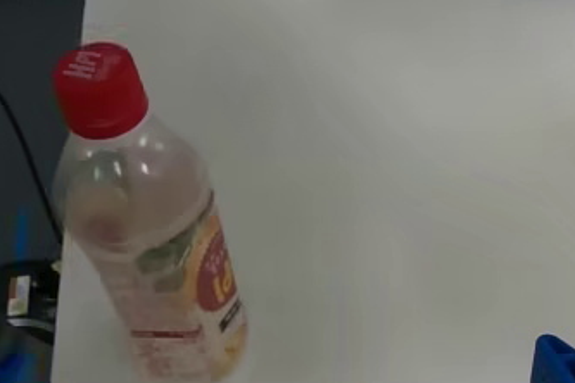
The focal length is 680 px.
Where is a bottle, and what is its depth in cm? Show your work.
Location: (147, 213)
Edges: (83, 247), (208, 181)
Span in the image = √((208 - 83)² + (247 - 181)²) = 141 px
True span ≈ 5.8 cm
Depth = focal length · true span / span in the image = 680 · 5.8 / 141 = 28.0 cm
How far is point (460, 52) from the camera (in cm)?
57.0
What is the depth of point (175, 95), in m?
0.546
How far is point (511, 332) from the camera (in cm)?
39.6
